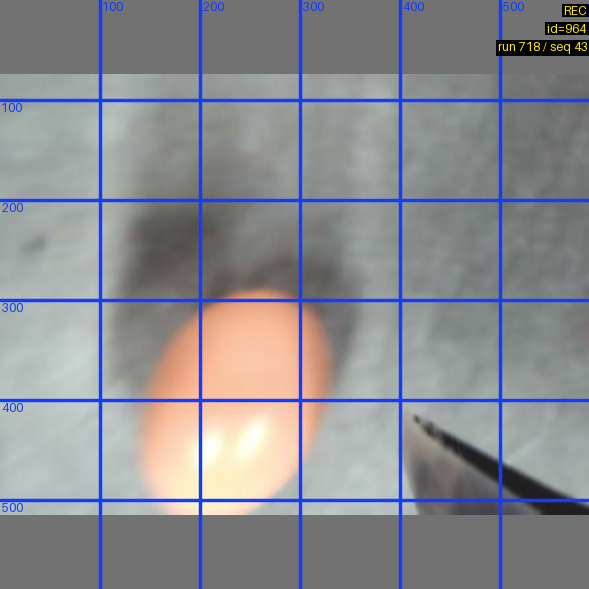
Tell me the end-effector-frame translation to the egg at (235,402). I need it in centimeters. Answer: 0.5 centimeters right, 0.4 centimeters up, 1.5 centimeters forward
